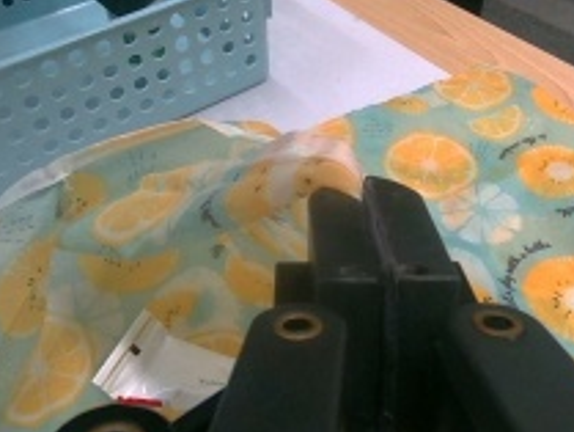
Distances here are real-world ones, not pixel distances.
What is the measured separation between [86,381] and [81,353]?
11 millimetres

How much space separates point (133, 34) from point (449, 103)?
18.8 centimetres

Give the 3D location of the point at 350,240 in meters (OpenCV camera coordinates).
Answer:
(0.011, 0.004, 0.099)

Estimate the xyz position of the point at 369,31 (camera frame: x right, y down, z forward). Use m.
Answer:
(0.061, -0.135, 0.433)

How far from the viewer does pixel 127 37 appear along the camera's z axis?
31.6 centimetres

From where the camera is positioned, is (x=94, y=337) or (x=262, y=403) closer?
(x=262, y=403)

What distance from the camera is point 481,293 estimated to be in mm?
269

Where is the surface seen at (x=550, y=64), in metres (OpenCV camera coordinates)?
(0.192, -0.110, 0.424)

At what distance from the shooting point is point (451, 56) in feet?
1.443

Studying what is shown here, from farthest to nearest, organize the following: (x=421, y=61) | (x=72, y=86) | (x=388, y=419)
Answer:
(x=421, y=61) → (x=72, y=86) → (x=388, y=419)

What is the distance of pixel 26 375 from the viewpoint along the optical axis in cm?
23.1

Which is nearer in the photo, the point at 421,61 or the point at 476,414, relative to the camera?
the point at 476,414

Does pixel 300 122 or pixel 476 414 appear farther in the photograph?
pixel 300 122

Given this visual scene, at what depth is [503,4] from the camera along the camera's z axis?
167.5cm

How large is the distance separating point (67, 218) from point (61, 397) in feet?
0.219

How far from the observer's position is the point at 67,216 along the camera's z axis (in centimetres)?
23.4

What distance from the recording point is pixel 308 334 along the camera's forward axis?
73mm

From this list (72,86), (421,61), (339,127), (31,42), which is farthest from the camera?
(31,42)

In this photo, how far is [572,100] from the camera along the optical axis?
0.395 m

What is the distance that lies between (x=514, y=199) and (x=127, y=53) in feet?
0.721

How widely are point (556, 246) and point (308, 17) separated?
25.9 cm

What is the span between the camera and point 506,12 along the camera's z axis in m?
1.647
